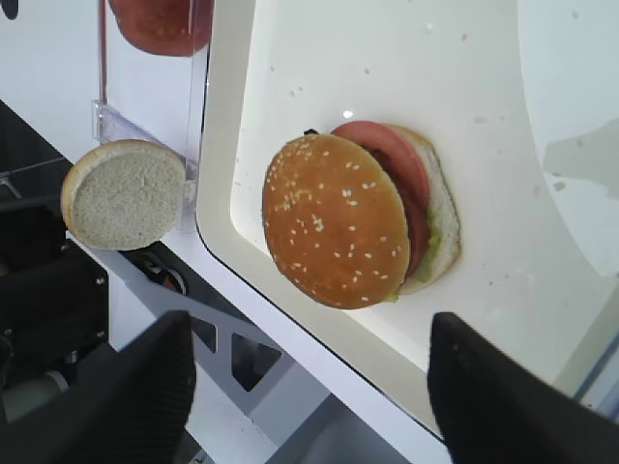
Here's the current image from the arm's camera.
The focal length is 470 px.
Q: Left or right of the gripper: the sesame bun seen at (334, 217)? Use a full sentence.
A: Relative to the end effector, the sesame bun seen at (334, 217) falls on the right.
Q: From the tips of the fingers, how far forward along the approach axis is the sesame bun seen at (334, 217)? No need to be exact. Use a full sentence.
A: Ignoring sideways offset, the sesame bun seen at (334, 217) is ahead of the fingertips along the gripper's axis by 9 cm.
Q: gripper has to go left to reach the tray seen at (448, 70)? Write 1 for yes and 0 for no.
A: 0
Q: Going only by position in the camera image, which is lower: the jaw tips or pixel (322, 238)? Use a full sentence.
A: In the camera image, the jaw tips appear lower than pixel (322, 238).
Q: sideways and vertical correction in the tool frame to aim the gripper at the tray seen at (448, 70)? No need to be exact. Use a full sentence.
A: In the gripper's own frame, pointing the fingers straight at the tray seen at (448, 70) calls for a shift of 6 cm right and 6 cm up.
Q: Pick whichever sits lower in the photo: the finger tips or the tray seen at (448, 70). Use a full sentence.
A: The finger tips are lower in the photo.
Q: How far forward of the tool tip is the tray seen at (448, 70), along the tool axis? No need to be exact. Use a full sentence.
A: The axial distance from the jaws to the tray seen at (448, 70) is 13 cm.
